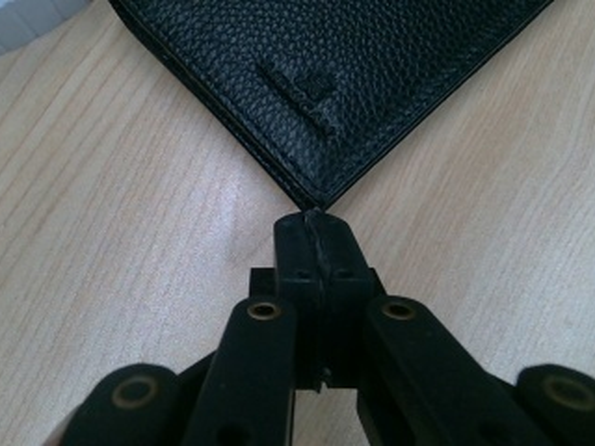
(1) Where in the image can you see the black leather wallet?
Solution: x=354, y=75
